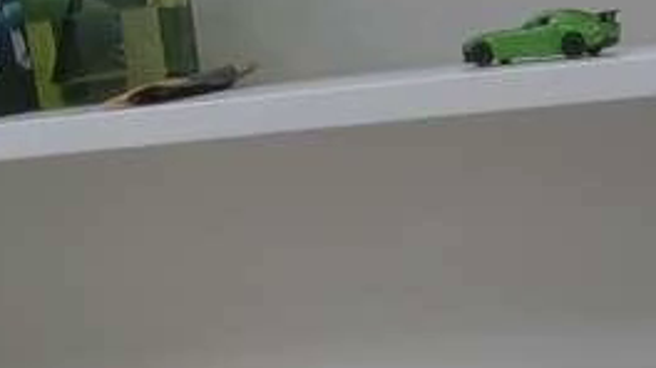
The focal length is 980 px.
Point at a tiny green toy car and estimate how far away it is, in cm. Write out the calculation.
Location: (542, 41)
Opposite edges: (464, 43), (620, 29)
Apparent size = sqrt((620 - 464)**2 + (43 - 29)**2) = 157 px
Real size ~ 7.9 cm
Depth = focal length * real size / apparent size = 980 * 7.9 / 157 = 49.3 cm
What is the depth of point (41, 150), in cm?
47.7
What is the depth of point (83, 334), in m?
0.762
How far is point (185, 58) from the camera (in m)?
0.596
